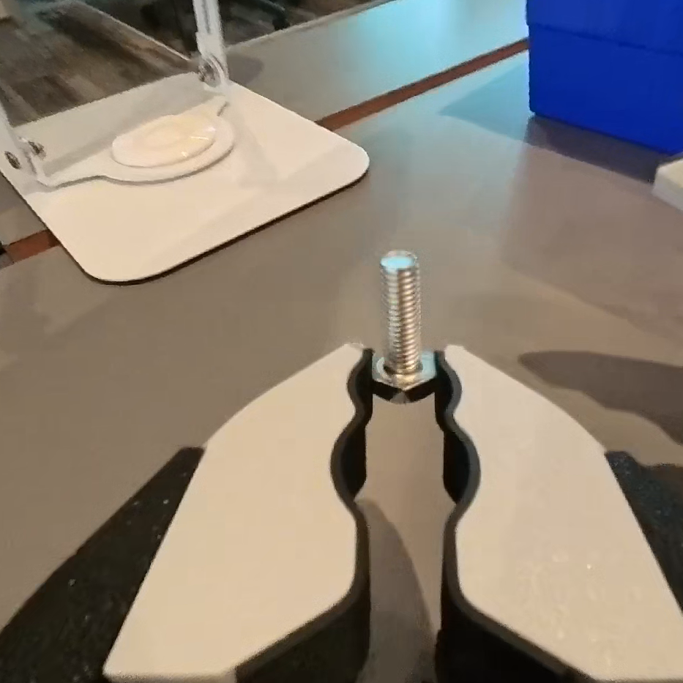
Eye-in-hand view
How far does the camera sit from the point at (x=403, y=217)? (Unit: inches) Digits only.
12.3

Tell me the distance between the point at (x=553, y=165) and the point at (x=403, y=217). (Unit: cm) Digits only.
9.5

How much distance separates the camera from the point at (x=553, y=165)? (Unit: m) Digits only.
0.330

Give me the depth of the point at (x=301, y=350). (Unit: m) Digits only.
0.248

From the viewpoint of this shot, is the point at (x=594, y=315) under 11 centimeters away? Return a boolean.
False

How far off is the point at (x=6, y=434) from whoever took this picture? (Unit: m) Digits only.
0.236

